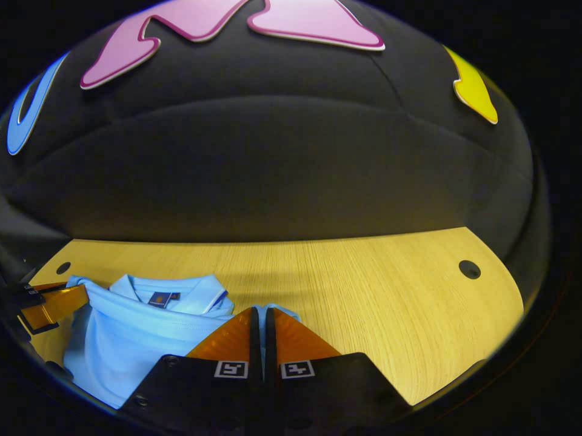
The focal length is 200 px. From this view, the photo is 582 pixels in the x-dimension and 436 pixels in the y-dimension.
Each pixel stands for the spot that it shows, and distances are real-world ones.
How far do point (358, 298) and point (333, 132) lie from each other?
21.5 cm

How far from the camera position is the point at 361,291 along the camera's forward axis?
21.9 centimetres

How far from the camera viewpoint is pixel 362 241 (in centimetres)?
31.2

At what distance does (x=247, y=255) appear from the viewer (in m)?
0.28

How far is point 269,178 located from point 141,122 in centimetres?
16.7

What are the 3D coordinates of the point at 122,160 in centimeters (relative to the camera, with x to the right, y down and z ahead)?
(-20.1, -8.4, 16.1)

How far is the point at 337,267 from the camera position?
26.1 centimetres

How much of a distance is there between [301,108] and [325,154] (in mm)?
61

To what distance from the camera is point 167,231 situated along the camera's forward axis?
0.26 metres

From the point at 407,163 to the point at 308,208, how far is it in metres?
0.15

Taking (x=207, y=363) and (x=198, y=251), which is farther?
(x=198, y=251)

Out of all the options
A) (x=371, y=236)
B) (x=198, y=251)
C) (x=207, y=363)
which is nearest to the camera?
(x=207, y=363)

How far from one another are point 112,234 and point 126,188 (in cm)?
15.3

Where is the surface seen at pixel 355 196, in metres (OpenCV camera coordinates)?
(0.085, -0.032, 0.243)

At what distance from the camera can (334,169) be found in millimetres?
211

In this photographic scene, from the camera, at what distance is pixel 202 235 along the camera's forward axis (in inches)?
10.64

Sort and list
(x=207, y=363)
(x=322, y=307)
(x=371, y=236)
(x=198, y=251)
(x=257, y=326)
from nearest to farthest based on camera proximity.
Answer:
(x=207, y=363) < (x=257, y=326) < (x=322, y=307) < (x=198, y=251) < (x=371, y=236)

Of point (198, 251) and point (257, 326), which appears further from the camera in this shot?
point (198, 251)

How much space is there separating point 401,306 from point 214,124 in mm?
312

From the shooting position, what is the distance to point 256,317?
11.8 cm

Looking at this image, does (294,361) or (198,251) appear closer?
(294,361)

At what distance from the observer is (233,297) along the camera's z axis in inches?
8.39

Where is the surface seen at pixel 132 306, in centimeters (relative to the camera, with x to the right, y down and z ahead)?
(-16.8, 11.2, 13.7)
